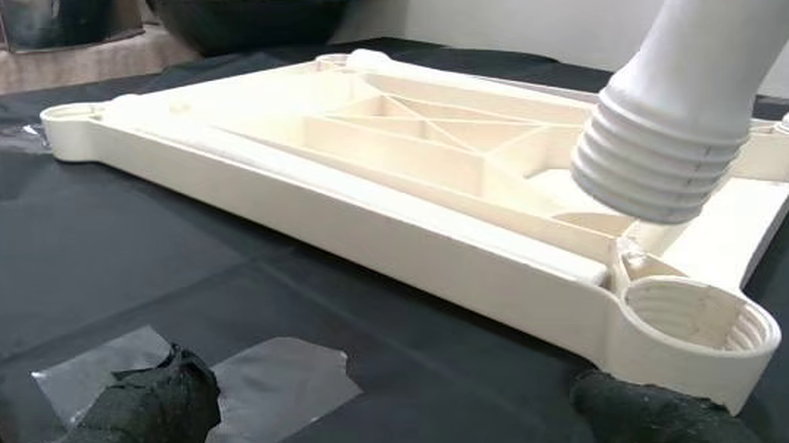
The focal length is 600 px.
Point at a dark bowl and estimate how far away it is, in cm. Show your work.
Pixel: (218, 22)
Endpoints: (157, 16), (339, 24)
Apparent size = √((339 − 157)² + (24 − 16)²) = 182 px
Actual size ≈ 27.1 cm
Depth = focal length × actual size / apparent size = 600 × 27.1 / 182 = 89.3 cm
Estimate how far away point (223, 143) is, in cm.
39.6
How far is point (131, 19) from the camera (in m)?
1.025
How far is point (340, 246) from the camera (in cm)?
33.1
